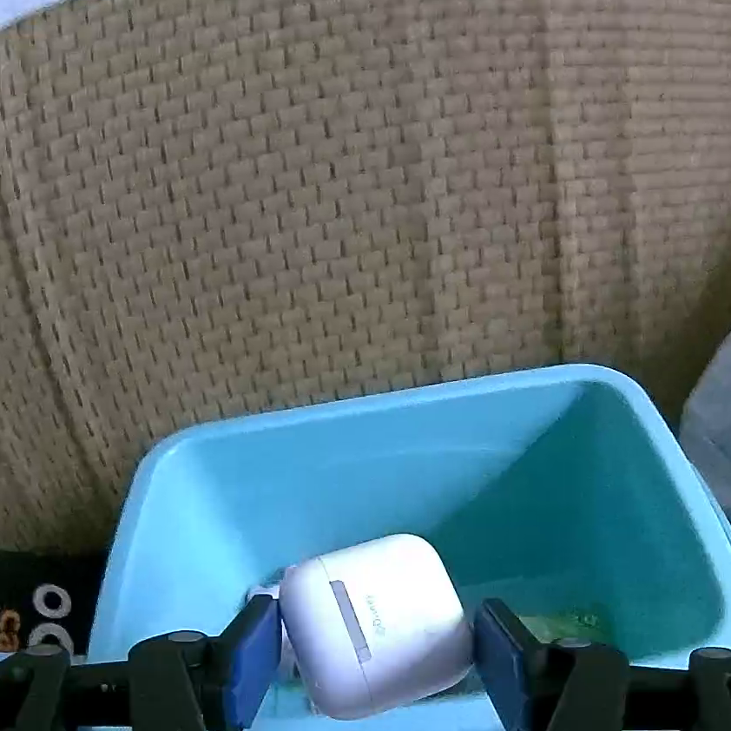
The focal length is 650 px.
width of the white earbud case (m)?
0.038
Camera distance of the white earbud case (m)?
0.134
